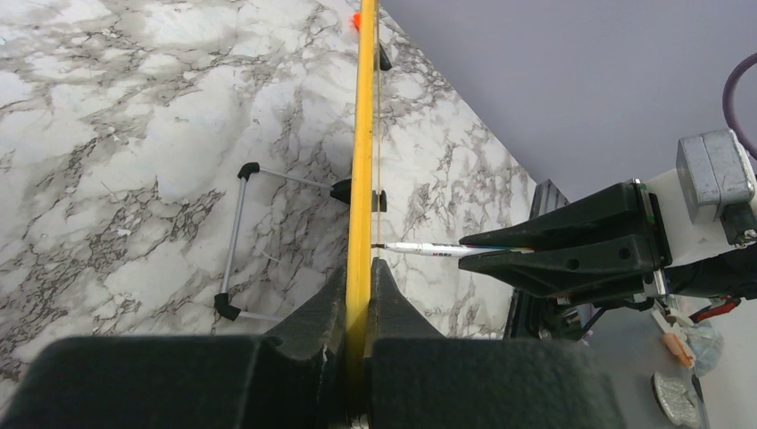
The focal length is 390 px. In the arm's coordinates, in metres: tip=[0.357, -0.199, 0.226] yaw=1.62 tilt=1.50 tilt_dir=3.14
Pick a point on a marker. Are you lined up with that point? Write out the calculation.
Marker: pixel (466, 250)
Going straight down, the gripper lands at: (211, 376)
Gap right in the picture ≈ 0.133 m
Gap up in the picture ≈ 0.081 m
Picture right, in the arm's axes = (cos(yaw), sin(yaw)) = (cos(1.62), sin(1.62)) = (-0.049, 0.999)
Picture up, in the arm's axes = (-sin(yaw), cos(yaw)) = (-0.999, -0.049)
Move = gap right × picture right + gap up × picture up = 0.133 × (-0.049, 0.999) + 0.081 × (-0.999, -0.049) = (-0.087, 0.129) m
Target = tip + move = (0.357, -0.199) + (-0.087, 0.129) = (0.270, -0.070) m
Length of the move = √((-0.087)² + 0.129²) = 0.156 m
Lined up (within 0.02 m)? 0.156 ≥ 0.02, so no
